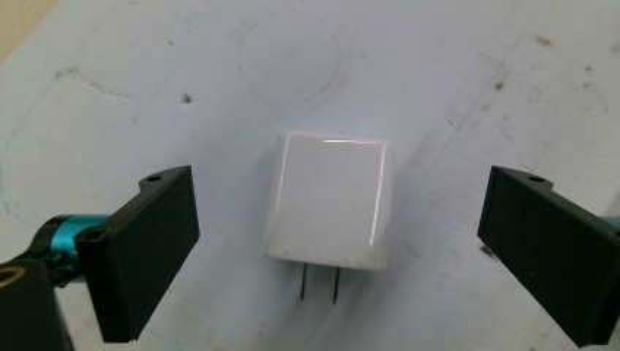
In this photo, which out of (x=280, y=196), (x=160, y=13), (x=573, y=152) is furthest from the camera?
(x=160, y=13)

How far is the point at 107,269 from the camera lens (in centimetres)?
6.3

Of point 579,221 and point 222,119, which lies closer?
point 579,221

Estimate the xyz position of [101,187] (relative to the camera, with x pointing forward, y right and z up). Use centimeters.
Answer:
(15.0, -9.9, -0.6)

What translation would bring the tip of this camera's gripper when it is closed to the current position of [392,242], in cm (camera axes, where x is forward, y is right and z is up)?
(2.6, 2.7, -2.2)

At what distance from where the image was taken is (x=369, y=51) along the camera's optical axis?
15.4cm

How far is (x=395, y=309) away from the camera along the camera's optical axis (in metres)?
0.135

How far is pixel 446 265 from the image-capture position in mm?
136

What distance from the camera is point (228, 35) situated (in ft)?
0.525

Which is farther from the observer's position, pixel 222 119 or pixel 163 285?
pixel 222 119

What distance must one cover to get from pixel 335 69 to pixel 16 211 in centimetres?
16.7

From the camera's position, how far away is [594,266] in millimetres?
65

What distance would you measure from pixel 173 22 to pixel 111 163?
7.8 centimetres

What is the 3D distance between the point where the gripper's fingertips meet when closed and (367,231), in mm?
17

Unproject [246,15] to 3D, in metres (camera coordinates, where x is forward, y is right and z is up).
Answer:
(0.161, -0.033, 0.082)

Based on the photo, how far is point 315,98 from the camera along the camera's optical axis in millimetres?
152

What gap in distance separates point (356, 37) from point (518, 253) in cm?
11.8

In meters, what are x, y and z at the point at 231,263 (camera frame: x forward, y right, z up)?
(0.141, -0.035, -0.039)

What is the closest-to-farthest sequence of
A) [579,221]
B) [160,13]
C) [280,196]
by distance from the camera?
1. [579,221]
2. [280,196]
3. [160,13]

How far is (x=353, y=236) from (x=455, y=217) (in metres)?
0.055

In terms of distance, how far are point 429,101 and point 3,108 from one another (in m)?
0.211

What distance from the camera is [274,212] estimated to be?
4.70 inches

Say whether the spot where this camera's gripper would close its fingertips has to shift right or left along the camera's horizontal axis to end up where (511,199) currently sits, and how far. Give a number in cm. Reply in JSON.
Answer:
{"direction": "right", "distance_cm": 4.8}

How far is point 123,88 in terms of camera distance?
0.158 m

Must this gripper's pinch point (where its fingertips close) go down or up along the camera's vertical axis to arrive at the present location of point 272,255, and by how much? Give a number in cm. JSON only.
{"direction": "down", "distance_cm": 2.1}

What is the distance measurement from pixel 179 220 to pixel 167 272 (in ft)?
0.048
